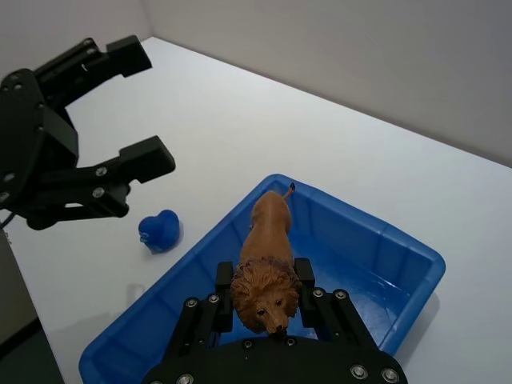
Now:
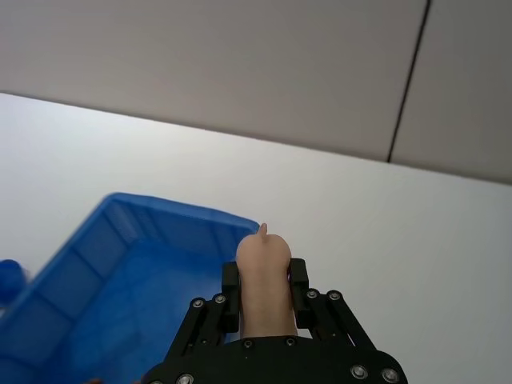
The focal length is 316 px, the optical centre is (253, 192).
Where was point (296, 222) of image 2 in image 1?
[471, 256]
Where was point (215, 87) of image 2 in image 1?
[398, 71]
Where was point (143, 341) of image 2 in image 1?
hidden
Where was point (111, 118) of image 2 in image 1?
[271, 87]
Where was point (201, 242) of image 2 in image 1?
[356, 250]
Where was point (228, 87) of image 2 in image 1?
[415, 73]
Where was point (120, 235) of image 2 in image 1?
hidden
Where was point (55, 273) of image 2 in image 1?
[214, 243]
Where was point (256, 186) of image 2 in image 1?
[424, 196]
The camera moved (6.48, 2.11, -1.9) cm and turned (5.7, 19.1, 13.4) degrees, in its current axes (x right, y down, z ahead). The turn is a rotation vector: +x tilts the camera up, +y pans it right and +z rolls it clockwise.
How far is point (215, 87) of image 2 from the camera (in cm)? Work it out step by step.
In image 1: (398, 71)
Lens distortion: small
With the camera's turn undone = (398, 71) rotated by (-5.7, -19.1, -13.4) degrees = (258, 98)
Disparity in x = 258 − 215 = 43 px
Pixels from centre = 258 − 253 = 5 px
Depth = (focal length × move right − pixels from centre × move ahead) / disparity = (316 × 6.48 − 5 × (-1.9)) / 43 = (2047.68 − (-9.5)) / 43 = 2057.18 / 43 = 47.8 cm
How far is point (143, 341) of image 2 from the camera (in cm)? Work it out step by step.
In image 1: hidden, so can't triangulate
Depth ≈ 29.3 cm
